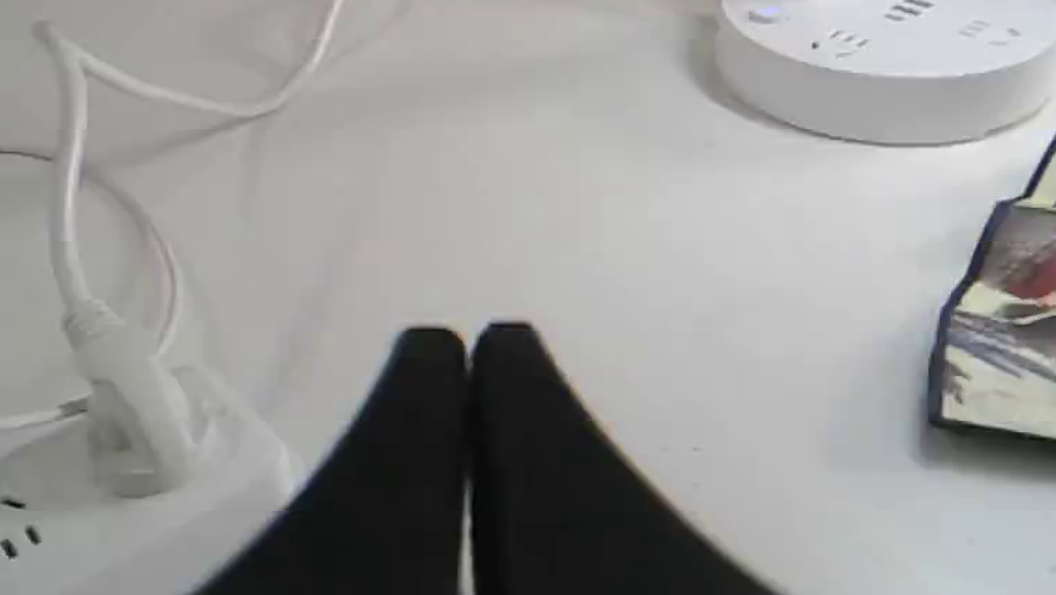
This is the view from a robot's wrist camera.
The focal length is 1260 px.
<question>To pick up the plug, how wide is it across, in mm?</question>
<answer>25 mm</answer>
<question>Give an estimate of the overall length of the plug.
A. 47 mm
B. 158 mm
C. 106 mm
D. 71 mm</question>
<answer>A</answer>
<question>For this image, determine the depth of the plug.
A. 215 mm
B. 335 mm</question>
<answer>B</answer>
